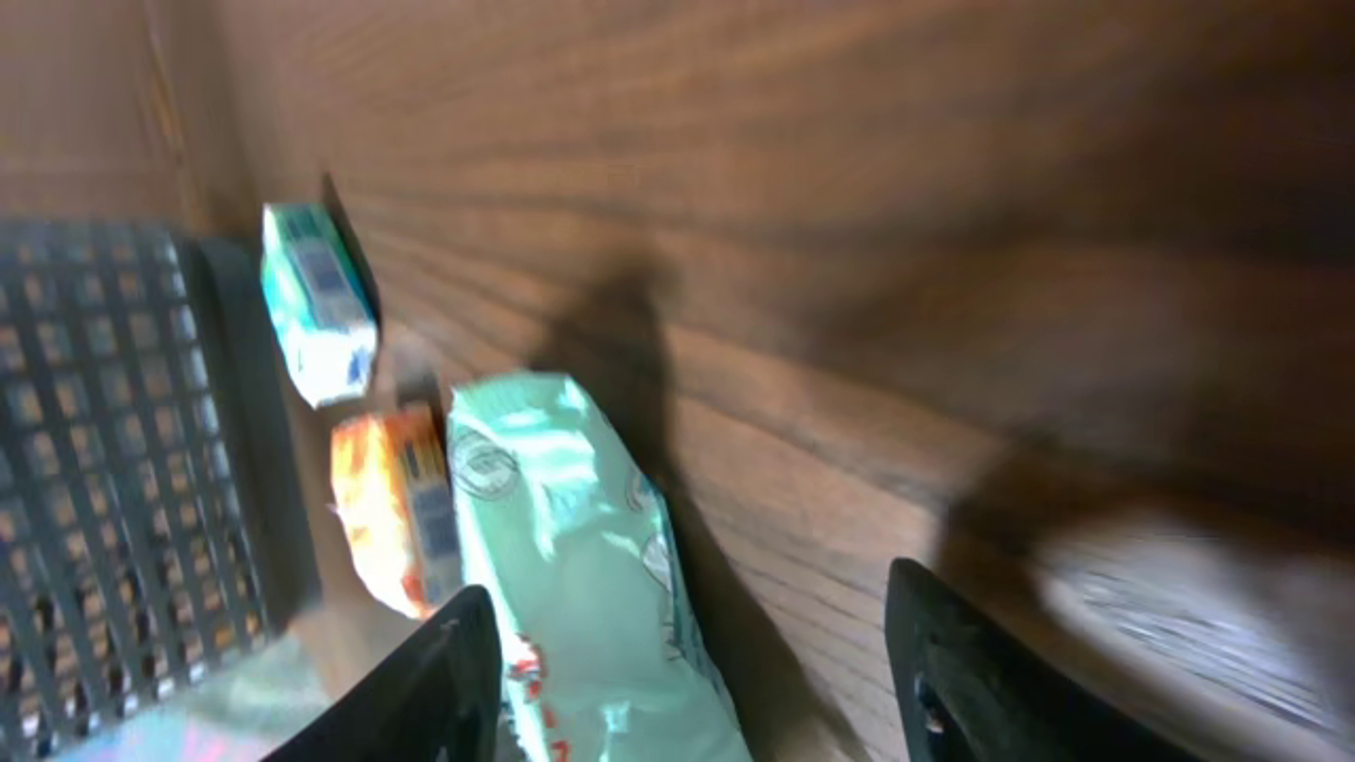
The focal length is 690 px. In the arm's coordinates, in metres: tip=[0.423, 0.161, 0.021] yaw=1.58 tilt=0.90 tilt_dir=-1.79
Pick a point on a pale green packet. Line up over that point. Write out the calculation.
Pale green packet: at (615, 686)
Going straight down, the gripper lands at: (821, 557)
Gap right in the image ≈ -0.022 m
Gap up in the image ≈ -0.026 m
Image right, in the arm's axes = (cos(yaw), sin(yaw)) = (cos(1.58), sin(1.58)) = (-0.009, 1.000)
Image up, in the arm's axes = (-sin(yaw), cos(yaw)) = (-1.000, -0.009)
Move = gap right * image right + gap up * image up = -0.022 * (-0.009, 1.000) + (-0.026) * (-1.000, -0.009) = (0.026, -0.022) m
New position = tip + move = (0.423, 0.161) + (0.026, -0.022) = (0.449, 0.139) m
Distance to move = sqrt(0.026^2 + (-0.022)^2) = 0.034 m
Already lined up (within 0.02 m)? 0.034 >= 0.02, so no
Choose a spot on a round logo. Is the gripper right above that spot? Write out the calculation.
Round logo: at (481, 462)
Going straight down, the gripper lands at: (821, 557)
Gap right in the image ≈ -0.058 m
Gap up in the image ≈ 0.008 m
Image right, in the arm's axes = (cos(yaw), sin(yaw)) = (cos(1.58), sin(1.58)) = (-0.009, 1.000)
Image up, in the arm's axes = (-sin(yaw), cos(yaw)) = (-1.000, -0.009)
Move = gap right * image right + gap up * image up = -0.058 * (-0.009, 1.000) + 0.008 * (-1.000, -0.009) = (-0.007, -0.058) m
New position = tip + move = (0.423, 0.161) + (-0.007, -0.058) = (0.416, 0.103) m
Distance to move = sqrt((-0.007)^2 + (-0.058)^2) = 0.058 m
Lined up (within 0.02 m)? 0.058 >= 0.02, so no
